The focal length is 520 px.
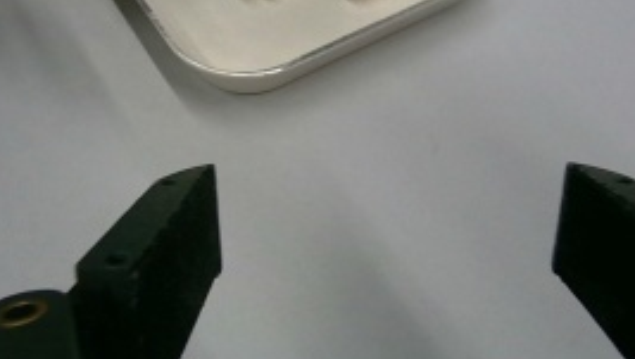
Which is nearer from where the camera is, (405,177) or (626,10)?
(405,177)

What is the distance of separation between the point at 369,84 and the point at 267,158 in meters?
0.052

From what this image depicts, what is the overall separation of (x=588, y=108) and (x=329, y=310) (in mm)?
133

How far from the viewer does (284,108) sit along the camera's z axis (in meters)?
0.194

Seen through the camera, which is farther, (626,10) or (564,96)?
(626,10)

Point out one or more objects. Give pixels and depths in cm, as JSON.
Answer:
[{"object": "tray", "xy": [315, 65], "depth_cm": 19.4}]

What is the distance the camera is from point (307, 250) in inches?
6.53

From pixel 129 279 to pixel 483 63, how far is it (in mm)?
182

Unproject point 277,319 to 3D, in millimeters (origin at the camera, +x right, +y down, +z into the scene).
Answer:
(-12, 41, 155)

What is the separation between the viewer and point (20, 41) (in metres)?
0.204

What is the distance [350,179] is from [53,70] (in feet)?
0.394

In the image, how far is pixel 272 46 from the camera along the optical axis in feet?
0.676

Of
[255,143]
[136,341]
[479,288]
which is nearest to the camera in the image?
[136,341]

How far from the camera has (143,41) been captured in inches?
8.16

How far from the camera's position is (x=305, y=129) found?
0.190 metres

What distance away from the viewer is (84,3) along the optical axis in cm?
21.6

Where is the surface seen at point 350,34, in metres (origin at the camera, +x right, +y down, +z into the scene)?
(0.013, -0.054, 0.188)

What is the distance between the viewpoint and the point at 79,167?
177mm
